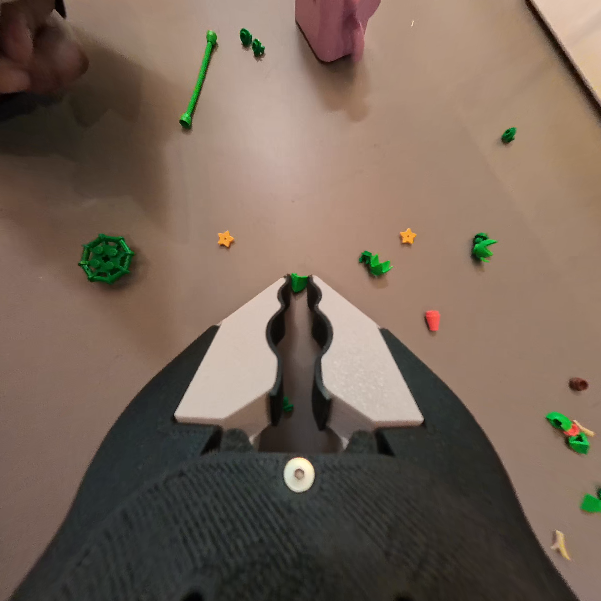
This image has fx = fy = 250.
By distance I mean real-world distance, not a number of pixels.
> Any idea how far the spot at (24, 54) is from the spot at (174, 182)? Tell me briefly.
It comes to 7 centimeters.
> What's the distance to the spot at (398, 281) from the camera position? Tell me briefly.
Looks like 16 centimeters.
> How much extra distance from the camera does the spot at (317, 57) have compared with the spot at (24, 54)? Tell me briefly.
7 centimeters.
> How far is the spot at (461, 279) from me, looking through this camera? Tell me briefly.
It's 16 centimeters away.
